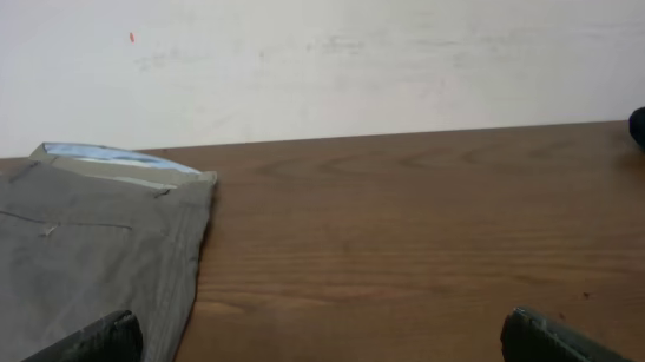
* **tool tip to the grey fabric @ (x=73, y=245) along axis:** 18.6 cm
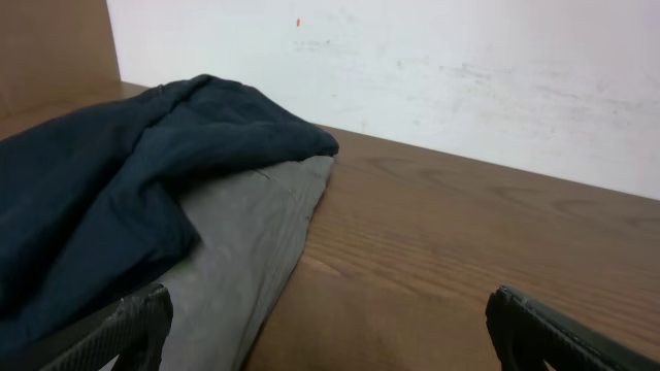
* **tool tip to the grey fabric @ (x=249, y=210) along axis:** 19.1 cm
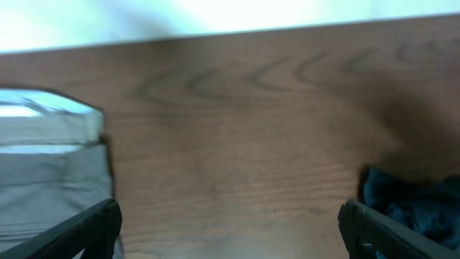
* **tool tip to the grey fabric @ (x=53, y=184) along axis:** 16.3 cm
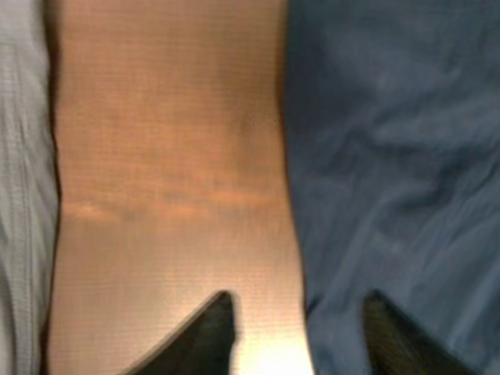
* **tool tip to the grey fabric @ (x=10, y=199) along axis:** 12.6 cm
